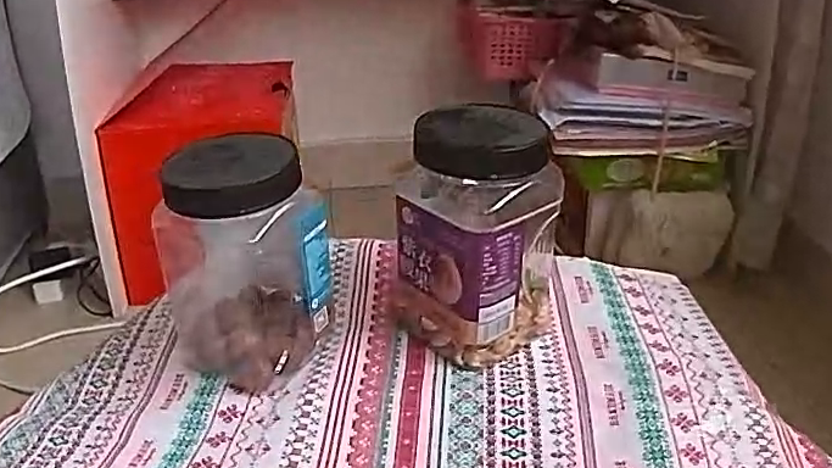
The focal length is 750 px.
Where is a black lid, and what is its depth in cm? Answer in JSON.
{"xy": [229, 176], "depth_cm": 46.1}
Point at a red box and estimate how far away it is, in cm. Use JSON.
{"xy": [189, 104], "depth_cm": 106.0}
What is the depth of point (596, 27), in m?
1.02
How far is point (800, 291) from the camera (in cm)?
108.2
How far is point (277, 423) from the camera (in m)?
0.50
